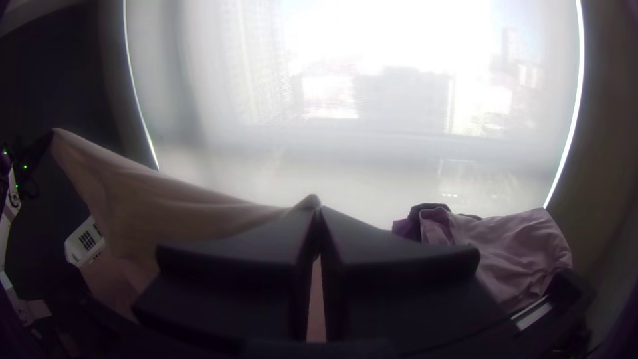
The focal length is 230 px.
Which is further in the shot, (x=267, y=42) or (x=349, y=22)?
(x=267, y=42)

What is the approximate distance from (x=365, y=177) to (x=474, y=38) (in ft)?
1.677

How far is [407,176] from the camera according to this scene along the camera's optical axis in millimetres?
646

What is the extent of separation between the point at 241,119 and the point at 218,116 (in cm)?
10.2

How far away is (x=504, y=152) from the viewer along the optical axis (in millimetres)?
521

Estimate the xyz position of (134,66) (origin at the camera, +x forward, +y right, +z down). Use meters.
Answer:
(0.767, -0.890, -0.415)

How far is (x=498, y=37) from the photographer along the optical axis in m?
0.391

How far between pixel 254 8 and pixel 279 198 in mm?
640

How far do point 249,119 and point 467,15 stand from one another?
0.710 metres

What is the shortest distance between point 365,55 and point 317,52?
126 mm

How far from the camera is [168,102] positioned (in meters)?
0.788

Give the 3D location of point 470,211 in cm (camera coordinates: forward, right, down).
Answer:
(63.0, 50.6, 19.7)

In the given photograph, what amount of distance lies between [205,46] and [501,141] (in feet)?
3.206

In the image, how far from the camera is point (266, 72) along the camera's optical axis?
2.063 feet

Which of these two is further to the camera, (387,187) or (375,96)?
(387,187)

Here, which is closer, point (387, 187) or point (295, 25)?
point (295, 25)

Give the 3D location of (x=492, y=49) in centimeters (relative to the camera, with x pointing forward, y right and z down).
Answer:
(41.3, 44.1, -26.3)

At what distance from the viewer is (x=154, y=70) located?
2.432 ft

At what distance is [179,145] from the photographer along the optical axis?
0.871 meters

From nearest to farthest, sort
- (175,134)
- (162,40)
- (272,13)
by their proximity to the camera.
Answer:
(272,13), (162,40), (175,134)

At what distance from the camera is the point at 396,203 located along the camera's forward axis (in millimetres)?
690

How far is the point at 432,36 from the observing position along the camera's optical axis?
459mm

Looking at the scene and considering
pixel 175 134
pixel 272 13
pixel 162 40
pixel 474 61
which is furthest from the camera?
pixel 175 134
